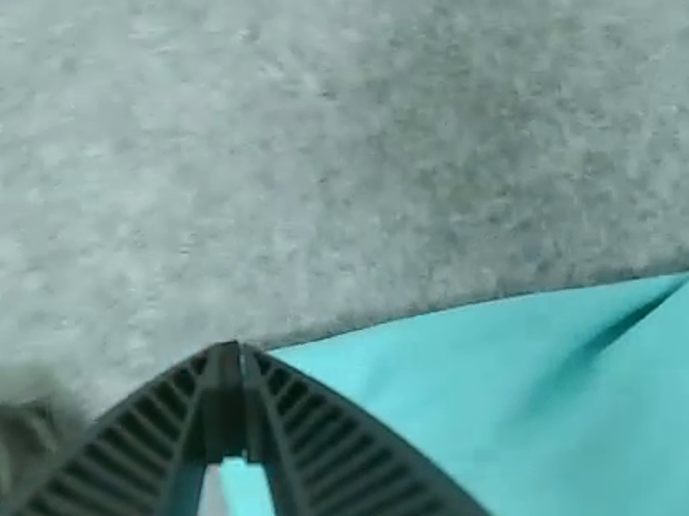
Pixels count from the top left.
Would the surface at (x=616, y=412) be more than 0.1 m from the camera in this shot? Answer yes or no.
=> yes
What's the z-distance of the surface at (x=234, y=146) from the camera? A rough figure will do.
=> roughly 0.29 m
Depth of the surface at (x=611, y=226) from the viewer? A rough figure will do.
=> roughly 0.27 m
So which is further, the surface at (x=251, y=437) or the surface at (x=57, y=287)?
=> the surface at (x=57, y=287)
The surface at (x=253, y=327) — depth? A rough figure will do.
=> roughly 0.28 m
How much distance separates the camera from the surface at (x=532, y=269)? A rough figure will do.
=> roughly 0.27 m
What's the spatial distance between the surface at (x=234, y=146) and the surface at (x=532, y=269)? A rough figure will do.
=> roughly 0.12 m
